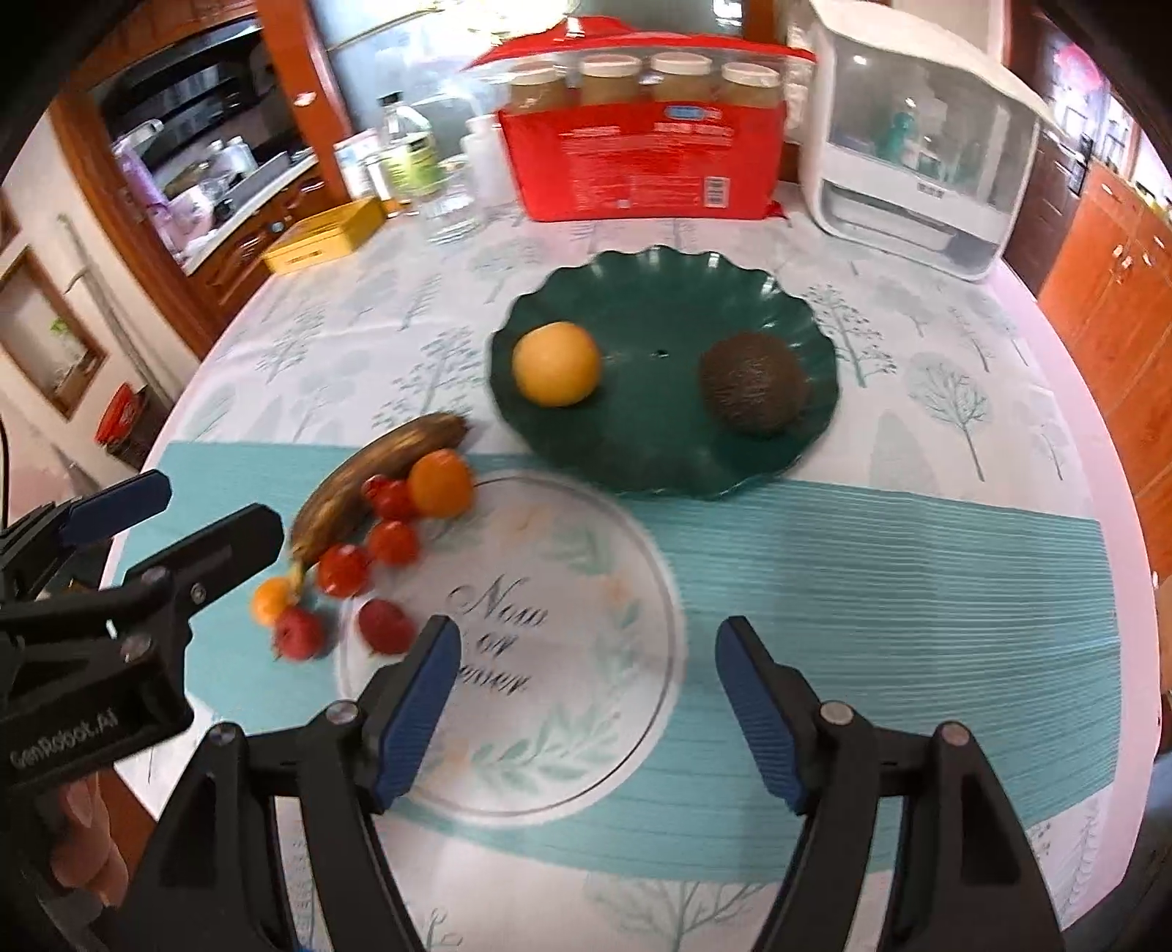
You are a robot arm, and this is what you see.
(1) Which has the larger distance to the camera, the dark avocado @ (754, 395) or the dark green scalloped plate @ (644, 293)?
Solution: The dark green scalloped plate.
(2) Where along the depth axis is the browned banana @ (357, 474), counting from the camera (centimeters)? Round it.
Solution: 25 centimeters.
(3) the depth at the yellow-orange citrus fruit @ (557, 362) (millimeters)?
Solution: 253 millimeters.
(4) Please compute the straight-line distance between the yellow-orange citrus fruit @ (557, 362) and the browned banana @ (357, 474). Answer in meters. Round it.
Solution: 0.14 meters.
